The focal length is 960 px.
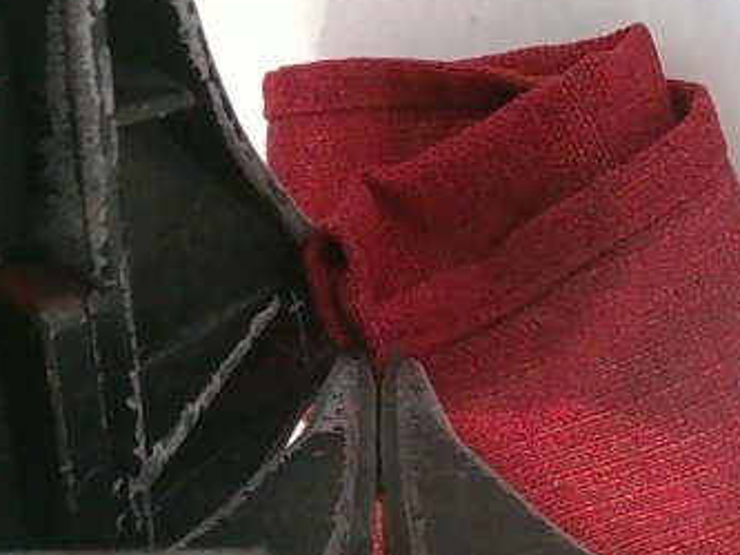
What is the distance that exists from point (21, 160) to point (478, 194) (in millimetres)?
78

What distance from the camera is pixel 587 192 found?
0.142 m

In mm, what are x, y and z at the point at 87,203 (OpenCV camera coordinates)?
(-26, -7, 87)

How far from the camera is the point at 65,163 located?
0.086 m

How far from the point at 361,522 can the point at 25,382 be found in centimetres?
3.4

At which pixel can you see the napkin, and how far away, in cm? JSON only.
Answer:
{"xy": [574, 314], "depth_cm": 14.6}

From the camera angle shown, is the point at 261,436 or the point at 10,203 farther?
the point at 261,436

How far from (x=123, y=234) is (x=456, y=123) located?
82mm

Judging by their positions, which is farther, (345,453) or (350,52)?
(350,52)

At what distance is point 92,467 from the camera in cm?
9.5

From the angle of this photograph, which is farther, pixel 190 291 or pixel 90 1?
pixel 190 291

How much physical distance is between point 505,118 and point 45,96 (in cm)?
7.8

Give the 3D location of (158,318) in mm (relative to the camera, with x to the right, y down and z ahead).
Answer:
(-26, 5, 118)

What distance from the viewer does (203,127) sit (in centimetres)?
10.8

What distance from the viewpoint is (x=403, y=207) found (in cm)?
15.3

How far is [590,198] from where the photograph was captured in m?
0.142

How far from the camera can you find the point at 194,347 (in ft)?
0.403

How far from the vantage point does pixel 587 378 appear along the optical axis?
0.146 metres
